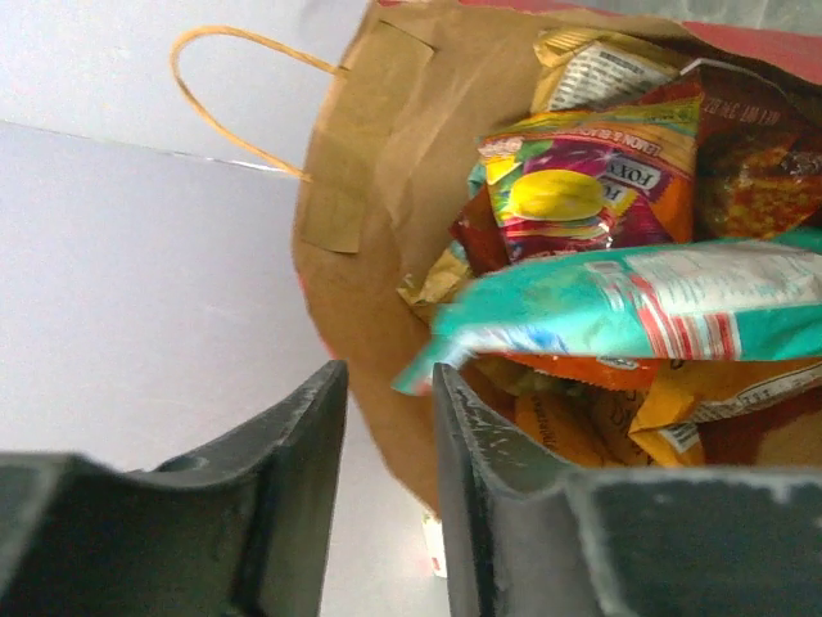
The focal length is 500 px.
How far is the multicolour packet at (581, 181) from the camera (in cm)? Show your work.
Actual span ≈ 11.2 cm
Edge pixels: (489, 192), (693, 168)
Span in the image = √((693 - 489)² + (192 - 168)²) = 205 px
Distance from the camera = focal length · actual span / span in the image = 500 · 11.2 / 205 = 27.3 cm
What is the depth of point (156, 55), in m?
0.360
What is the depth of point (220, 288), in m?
0.455
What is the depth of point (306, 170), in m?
0.313
